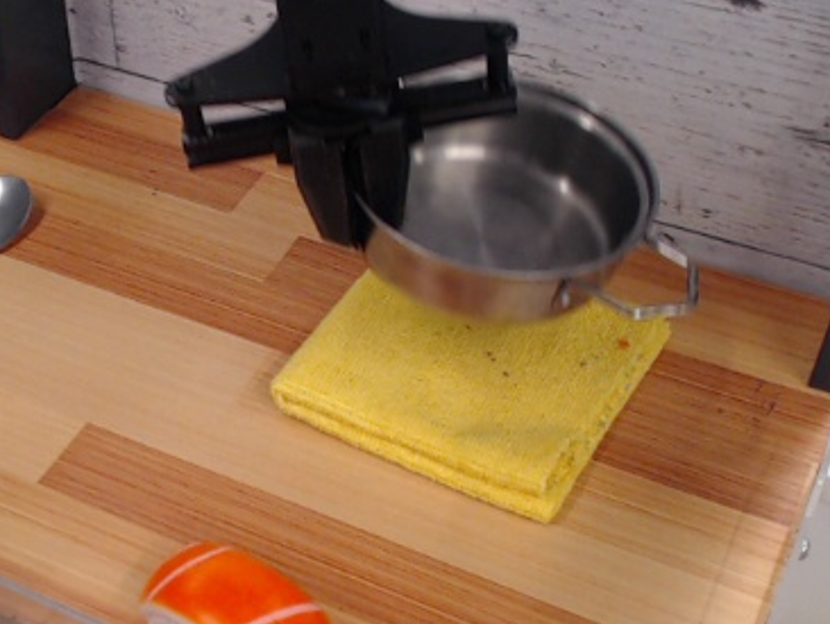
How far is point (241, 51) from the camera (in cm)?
41.4
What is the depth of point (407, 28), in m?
0.408
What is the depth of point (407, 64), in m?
0.397
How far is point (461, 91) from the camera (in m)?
0.413
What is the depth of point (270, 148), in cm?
42.2
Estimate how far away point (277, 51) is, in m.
0.411
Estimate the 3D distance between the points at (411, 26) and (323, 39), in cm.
3.7
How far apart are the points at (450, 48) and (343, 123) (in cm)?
3.9
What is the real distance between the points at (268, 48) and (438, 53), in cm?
5.2
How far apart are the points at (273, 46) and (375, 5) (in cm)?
4.6
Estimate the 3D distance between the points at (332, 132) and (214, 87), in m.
0.039
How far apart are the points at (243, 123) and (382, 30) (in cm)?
5.7
